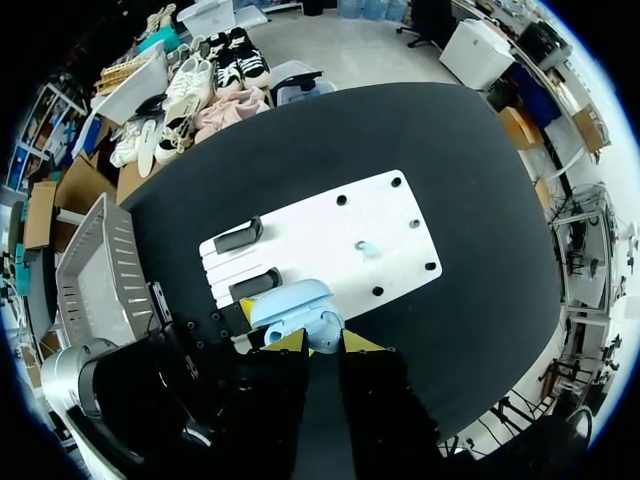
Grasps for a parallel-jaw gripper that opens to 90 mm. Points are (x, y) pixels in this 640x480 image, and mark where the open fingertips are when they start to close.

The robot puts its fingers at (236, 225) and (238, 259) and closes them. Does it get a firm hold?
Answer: Yes

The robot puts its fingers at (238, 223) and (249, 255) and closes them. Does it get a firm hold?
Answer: Yes

